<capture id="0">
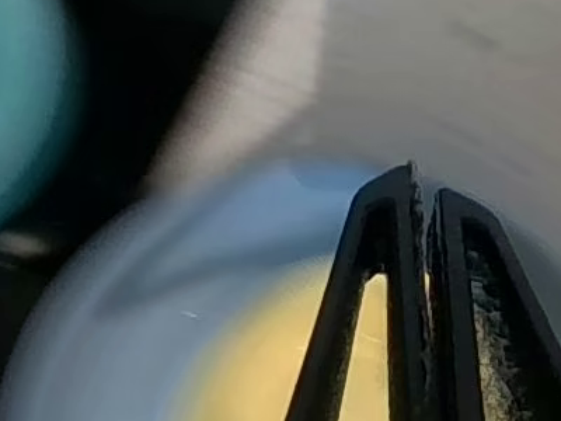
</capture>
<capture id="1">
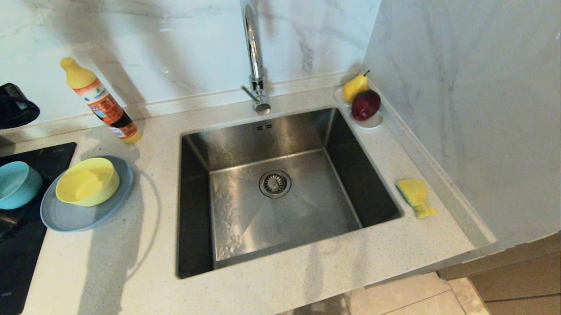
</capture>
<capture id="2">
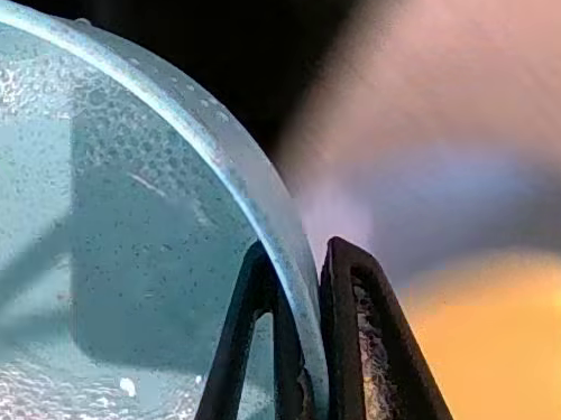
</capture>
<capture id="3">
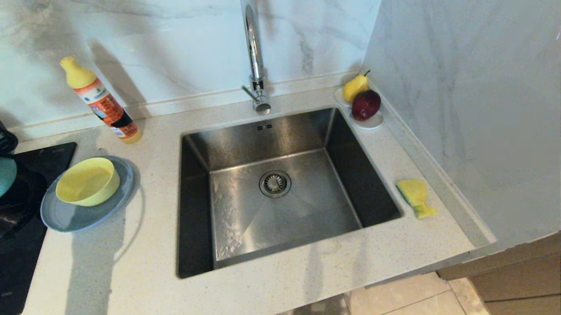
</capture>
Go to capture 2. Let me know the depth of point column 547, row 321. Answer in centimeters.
26.1 cm
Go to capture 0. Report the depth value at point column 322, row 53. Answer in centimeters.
30.9 cm
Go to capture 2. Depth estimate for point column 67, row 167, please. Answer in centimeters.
16.8 cm
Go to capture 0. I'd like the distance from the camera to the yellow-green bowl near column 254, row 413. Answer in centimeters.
28.8 cm
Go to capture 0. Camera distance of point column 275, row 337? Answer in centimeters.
28.9 cm
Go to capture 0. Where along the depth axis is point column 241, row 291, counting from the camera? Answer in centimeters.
29.4 cm
